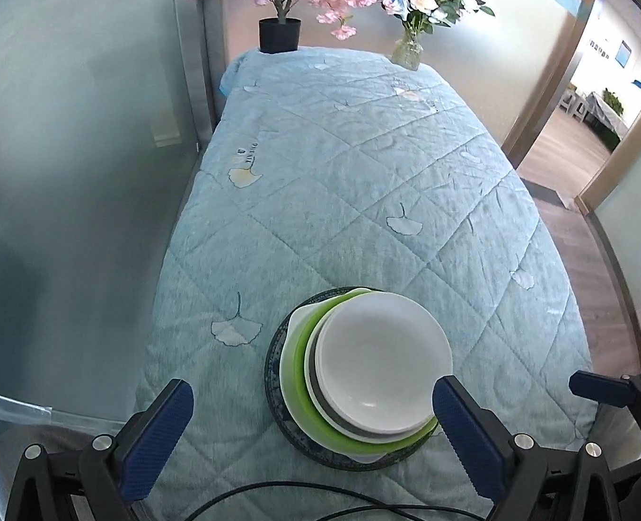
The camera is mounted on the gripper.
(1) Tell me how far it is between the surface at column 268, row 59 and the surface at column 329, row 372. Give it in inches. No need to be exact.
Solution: 27
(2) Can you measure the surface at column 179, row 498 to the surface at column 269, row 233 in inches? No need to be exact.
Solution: 11
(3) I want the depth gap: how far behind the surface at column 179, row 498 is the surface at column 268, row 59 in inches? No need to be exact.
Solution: 16
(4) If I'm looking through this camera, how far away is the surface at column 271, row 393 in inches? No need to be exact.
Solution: 9
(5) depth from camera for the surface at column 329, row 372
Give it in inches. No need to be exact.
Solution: 7
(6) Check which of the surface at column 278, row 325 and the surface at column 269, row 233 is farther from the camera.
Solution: surface at column 269, row 233
